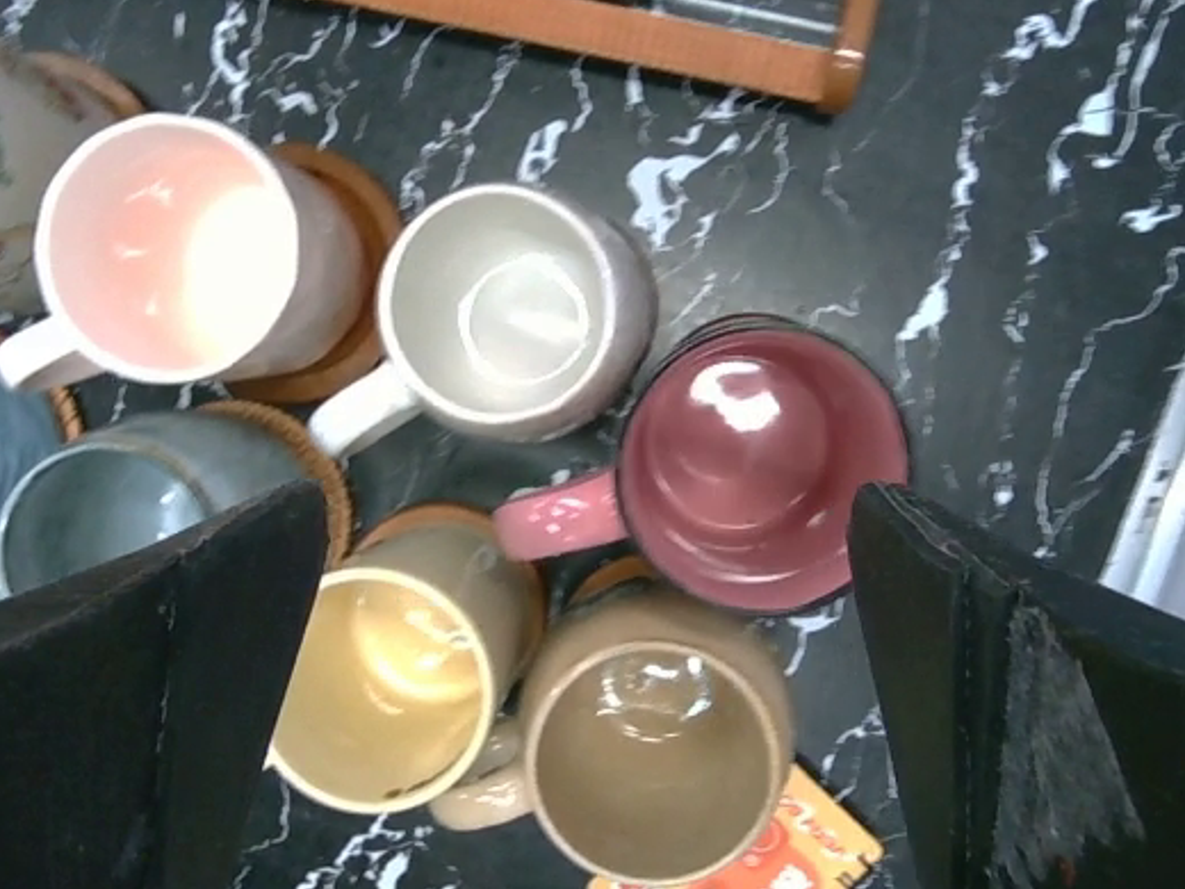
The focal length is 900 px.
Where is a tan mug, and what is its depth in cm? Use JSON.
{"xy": [650, 739], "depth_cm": 37.5}
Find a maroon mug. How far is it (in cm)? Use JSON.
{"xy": [753, 438], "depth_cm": 37.6}
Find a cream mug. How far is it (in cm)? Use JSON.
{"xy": [513, 297], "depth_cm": 37.0}
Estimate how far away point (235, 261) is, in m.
0.361
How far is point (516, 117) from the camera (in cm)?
38.3
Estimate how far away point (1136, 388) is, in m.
0.379
